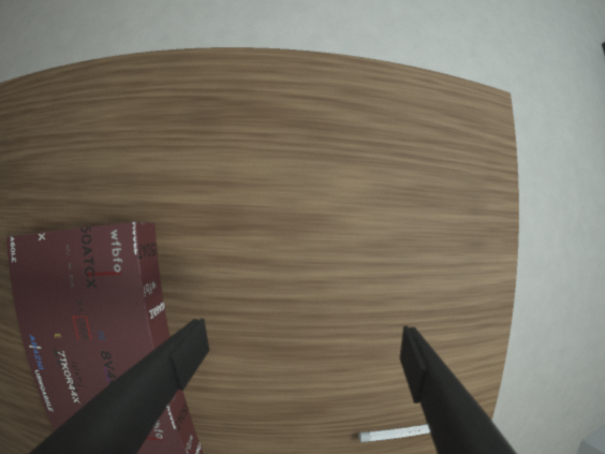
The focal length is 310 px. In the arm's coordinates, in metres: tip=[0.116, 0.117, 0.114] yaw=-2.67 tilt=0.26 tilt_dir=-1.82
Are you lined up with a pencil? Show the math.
Pencil: at (393, 433)
Spot straight below the gripper: (291, 288)
Gap right in the picture ≈ 0.085 m
Gap up in the picture ≈ -0.134 m
Picture right, in the arm's axes = (cos(yaw), sin(yaw)) = (cos(-2.67), sin(-2.67)) = (-0.891, -0.454)
Picture up, in the arm's axes = (-sin(yaw), cos(yaw)) = (0.454, -0.891)
Move = gap right × picture right + gap up × picture up = 0.085 × (-0.891, -0.454) + (-0.134) × (0.454, -0.891) = (-0.137, 0.081) m
Target = tip + move = (0.116, 0.117) + (-0.137, 0.081) = (-0.021, 0.198) m
Distance to move = √((-0.137)² + 0.081²) = 0.159 m
Lined up (within 0.02 m)? 0.159 ≥ 0.02, so no
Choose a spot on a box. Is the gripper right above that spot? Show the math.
Box: at (100, 331)
Spot straight below the gripper: (291, 288)
Gap right in the picture ≈ -0.138 m
Gap up in the picture ≈ -0.031 m
Picture right, in the arm's axes = (cos(yaw), sin(yaw)) = (cos(-2.67), sin(-2.67)) = (-0.891, -0.454)
Picture up, in the arm's axes = (-sin(yaw), cos(yaw)) = (0.454, -0.891)
Move = gap right × picture right + gap up × picture up = -0.138 × (-0.891, -0.454) + (-0.031) × (0.454, -0.891) = (0.109, 0.090) m
Target = tip + move = (0.116, 0.117) + (0.109, 0.090) = (0.225, 0.207) m
Distance to move = √(0.109² + 0.090²) = 0.141 m
Lined up (within 0.02 m)? 0.141 ≥ 0.02, so no
